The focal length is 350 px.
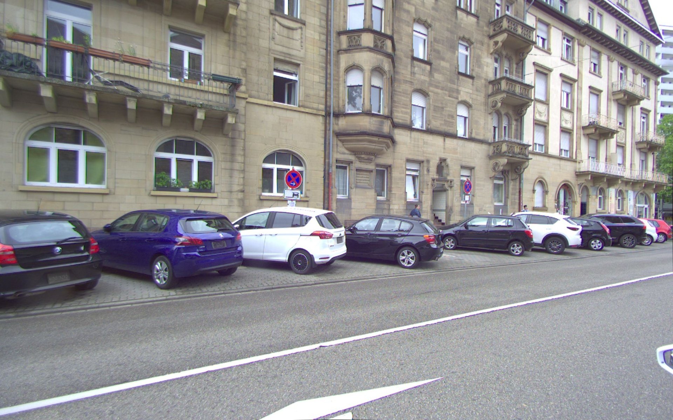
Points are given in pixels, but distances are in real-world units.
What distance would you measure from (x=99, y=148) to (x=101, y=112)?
43.5 inches

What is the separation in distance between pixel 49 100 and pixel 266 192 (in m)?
7.31

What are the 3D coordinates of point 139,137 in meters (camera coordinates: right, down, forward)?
(-6.59, -2.38, 11.41)

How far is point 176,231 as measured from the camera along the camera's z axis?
6.60 metres

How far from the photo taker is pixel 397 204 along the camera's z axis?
1781cm

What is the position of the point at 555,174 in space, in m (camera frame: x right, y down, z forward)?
(16.07, -2.70, 25.69)

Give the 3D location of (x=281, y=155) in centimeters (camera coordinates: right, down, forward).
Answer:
(-322, -302, 1919)

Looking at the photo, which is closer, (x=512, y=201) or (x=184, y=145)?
(x=184, y=145)

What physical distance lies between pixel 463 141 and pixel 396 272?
13890 millimetres

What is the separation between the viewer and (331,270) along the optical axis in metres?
8.77

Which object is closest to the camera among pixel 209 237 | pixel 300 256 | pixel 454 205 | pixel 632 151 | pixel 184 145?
pixel 209 237

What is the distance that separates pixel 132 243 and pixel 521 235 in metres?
12.8

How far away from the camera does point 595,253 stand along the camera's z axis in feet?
47.6

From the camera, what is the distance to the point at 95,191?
35.6ft

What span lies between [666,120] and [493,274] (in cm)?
9092

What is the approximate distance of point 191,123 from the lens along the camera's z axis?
473 inches

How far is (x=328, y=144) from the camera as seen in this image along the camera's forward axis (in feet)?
50.9

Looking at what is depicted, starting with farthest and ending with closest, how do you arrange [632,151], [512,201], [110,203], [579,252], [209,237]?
[632,151]
[512,201]
[579,252]
[110,203]
[209,237]

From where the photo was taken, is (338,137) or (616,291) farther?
(338,137)

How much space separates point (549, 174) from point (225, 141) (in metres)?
23.2

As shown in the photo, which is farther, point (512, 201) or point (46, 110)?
point (512, 201)

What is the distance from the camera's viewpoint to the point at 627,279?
835cm

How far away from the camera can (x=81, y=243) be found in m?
5.92
